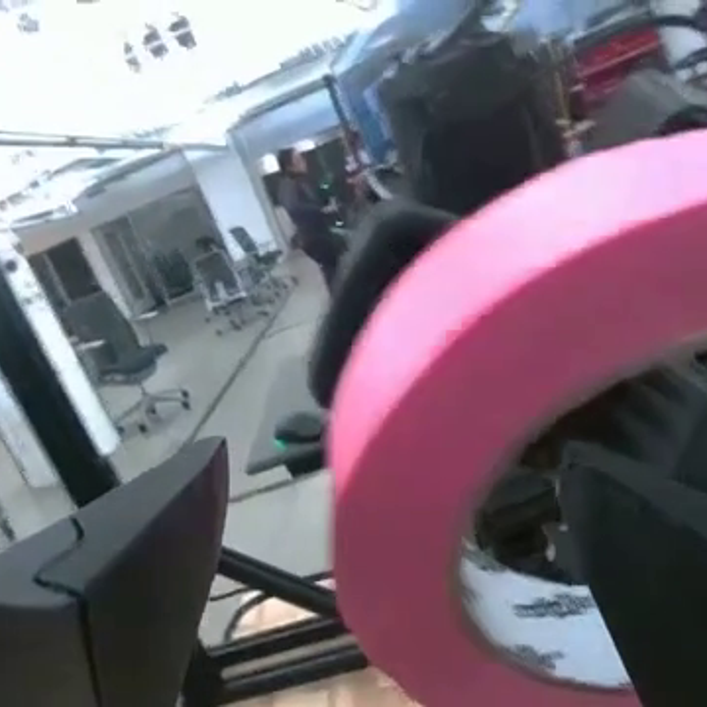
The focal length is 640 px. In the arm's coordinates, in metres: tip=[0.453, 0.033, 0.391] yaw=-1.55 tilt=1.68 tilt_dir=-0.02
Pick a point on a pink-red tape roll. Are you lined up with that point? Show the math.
Pink-red tape roll: at (696, 234)
Spot straight below the gripper: (399, 464)
Gap right in the picture ≈ 0.043 m
Gap up in the picture ≈ -0.028 m, ignoring height (the point only appears above the landing spot because of the viewpoint)
Picture right, in the arm's axes = (cos(yaw), sin(yaw)) = (cos(-1.55), sin(-1.55)) = (0.021, -1.000)
Picture up, in the arm's axes = (-sin(yaw), cos(yaw)) = (1.000, 0.021)
Move = gap right × picture right + gap up × picture up = 0.043 × (0.021, -1.000) + (-0.028) × (1.000, 0.021) = (-0.027, -0.044) m
Target = tip + move = (0.453, 0.033) + (-0.027, -0.044) = (0.426, -0.011) m
Length of the move = √((-0.027)² + (-0.044)²) = 0.052 m
Lined up (within 0.02 m)? 0.052 ≥ 0.02, so no
